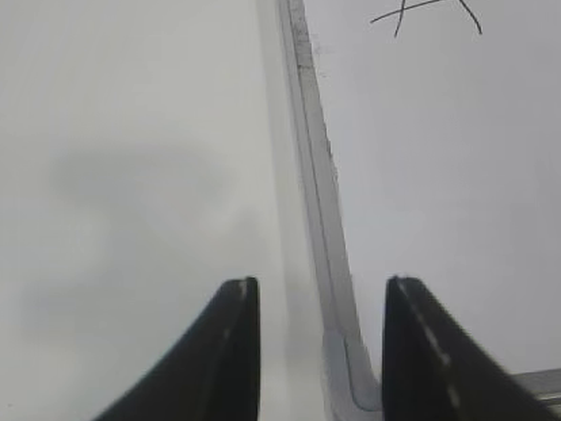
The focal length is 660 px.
(1) What's the straight distance from the spot at (99, 186) over to the white table located at (77, 118)? Tell me briefly.
Solution: It's about 6.1 cm.
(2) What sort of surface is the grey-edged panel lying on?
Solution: A plain, pale, smooth surface
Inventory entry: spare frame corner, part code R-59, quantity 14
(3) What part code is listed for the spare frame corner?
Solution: The part code listed is R-59.
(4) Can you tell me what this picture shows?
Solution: Two black gripper fingers reach over a pale surface, where a white panel with a grey border has some thin black lines drawn near the top.
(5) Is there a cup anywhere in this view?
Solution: No, there isn't one.
